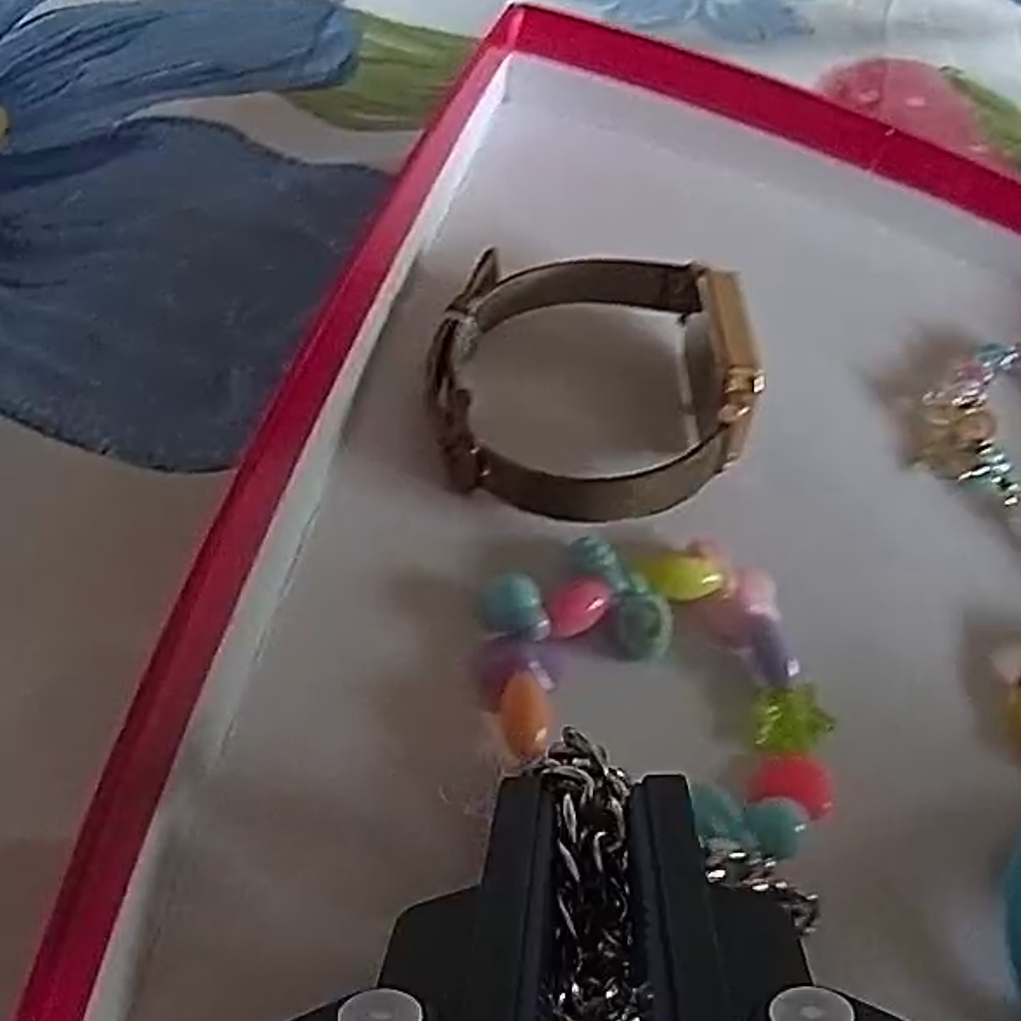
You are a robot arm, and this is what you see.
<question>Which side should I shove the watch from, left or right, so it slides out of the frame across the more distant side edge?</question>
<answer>right</answer>
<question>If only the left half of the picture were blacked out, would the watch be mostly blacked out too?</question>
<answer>no</answer>
